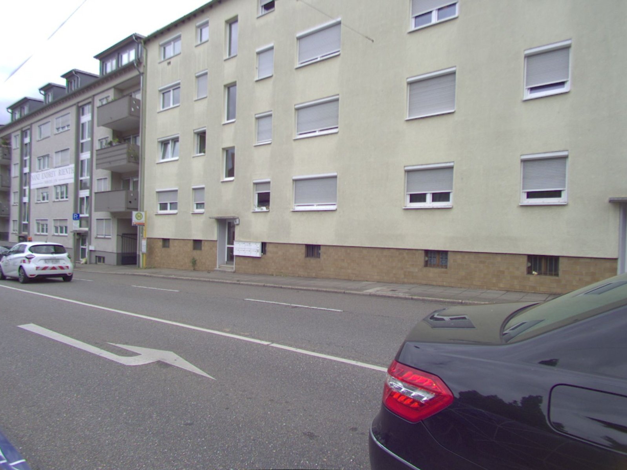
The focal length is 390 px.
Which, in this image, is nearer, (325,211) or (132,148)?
(325,211)

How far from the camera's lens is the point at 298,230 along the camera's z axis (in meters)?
15.9

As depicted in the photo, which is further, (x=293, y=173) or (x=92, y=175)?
(x=92, y=175)

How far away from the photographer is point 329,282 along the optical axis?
14076 mm

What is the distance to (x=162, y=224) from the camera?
2187cm

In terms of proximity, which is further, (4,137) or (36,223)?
(4,137)

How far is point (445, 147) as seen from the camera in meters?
12.5

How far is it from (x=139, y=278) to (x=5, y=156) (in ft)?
105

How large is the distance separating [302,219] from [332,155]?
276 centimetres

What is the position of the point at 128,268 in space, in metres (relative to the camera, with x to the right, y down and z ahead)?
(-11.82, 2.06, 24.44)

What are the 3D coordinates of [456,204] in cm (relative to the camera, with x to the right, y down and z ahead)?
(441, -91, 1227)

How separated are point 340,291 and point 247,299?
3202 millimetres

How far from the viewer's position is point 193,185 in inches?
794

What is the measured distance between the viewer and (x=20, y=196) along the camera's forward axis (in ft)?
120

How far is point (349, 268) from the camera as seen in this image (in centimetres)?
1454

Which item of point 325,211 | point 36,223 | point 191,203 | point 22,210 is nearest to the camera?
point 325,211

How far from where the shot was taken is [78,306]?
28.4ft

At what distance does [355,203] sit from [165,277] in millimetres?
9566

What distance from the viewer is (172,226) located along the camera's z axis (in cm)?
2131

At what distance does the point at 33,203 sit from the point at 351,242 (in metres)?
33.7

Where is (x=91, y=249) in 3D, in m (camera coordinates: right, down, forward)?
(-15.68, 0.99, 27.00)

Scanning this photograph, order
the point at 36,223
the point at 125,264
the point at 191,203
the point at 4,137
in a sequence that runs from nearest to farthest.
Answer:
the point at 191,203, the point at 125,264, the point at 36,223, the point at 4,137

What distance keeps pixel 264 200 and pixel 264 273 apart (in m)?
3.44
